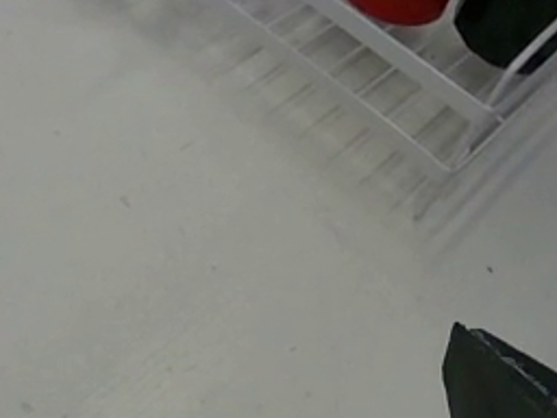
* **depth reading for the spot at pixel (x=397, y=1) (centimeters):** 60.0
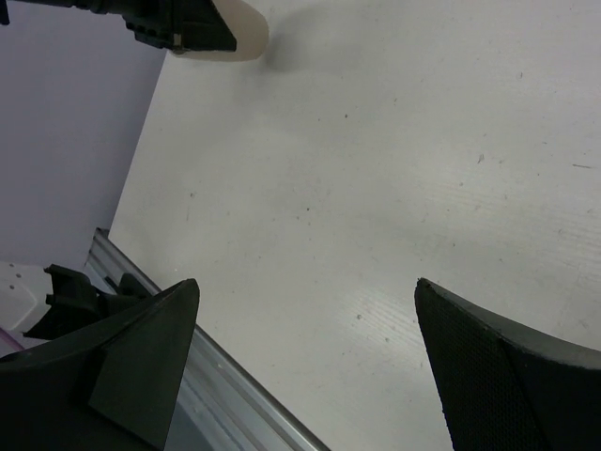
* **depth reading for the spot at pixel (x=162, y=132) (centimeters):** 64.8
